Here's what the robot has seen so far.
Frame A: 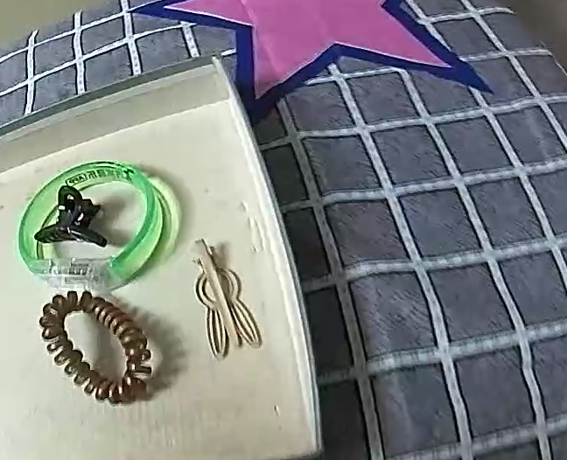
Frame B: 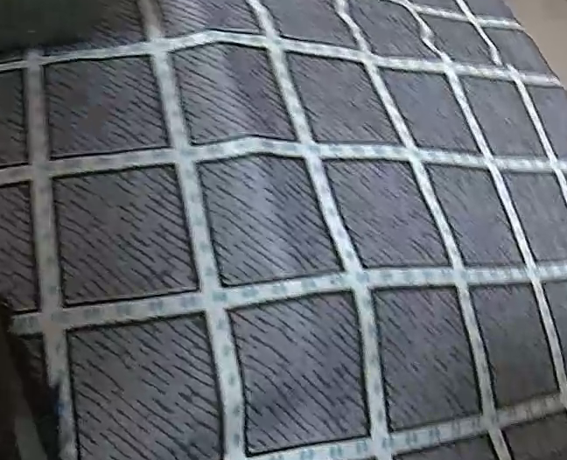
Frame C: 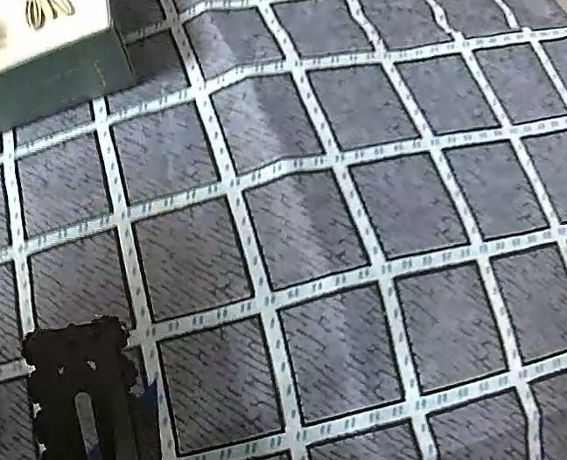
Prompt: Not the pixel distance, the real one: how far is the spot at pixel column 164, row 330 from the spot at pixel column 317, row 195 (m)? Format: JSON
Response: {"estimate_m": 0.069}

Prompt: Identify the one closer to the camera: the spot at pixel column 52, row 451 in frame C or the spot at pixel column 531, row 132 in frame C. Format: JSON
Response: {"estimate": "spot at pixel column 52, row 451 in frame C"}

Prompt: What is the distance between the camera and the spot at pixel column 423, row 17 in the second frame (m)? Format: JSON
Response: {"estimate_m": 0.223}

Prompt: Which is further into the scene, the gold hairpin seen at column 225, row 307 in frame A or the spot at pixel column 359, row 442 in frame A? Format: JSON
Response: {"estimate": "gold hairpin seen at column 225, row 307 in frame A"}

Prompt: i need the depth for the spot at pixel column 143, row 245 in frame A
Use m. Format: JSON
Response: {"estimate_m": 0.250}

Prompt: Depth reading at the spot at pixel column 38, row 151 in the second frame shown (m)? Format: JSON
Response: {"estimate_m": 0.135}

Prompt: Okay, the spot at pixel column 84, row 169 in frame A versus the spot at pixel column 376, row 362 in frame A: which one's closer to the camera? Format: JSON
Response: {"estimate": "spot at pixel column 376, row 362 in frame A"}

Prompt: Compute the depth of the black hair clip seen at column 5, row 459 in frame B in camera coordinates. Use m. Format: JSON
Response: {"estimate_m": 0.096}

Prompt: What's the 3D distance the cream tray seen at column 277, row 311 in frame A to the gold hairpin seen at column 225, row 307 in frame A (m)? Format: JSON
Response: {"estimate_m": 0.024}

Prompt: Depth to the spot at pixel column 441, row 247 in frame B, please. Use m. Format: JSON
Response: {"estimate_m": 0.162}

